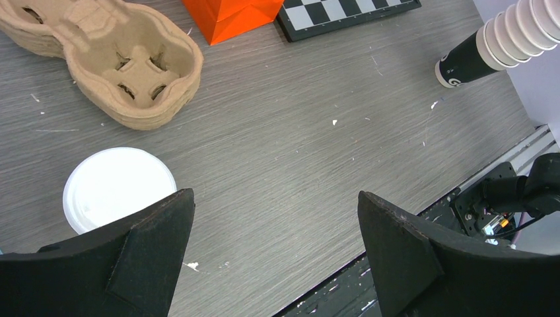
[INFO] the white sip lid side relative to gripper (left/right): Left
[INFO] the white sip lid along-axis offset from the fingertips: 68mm
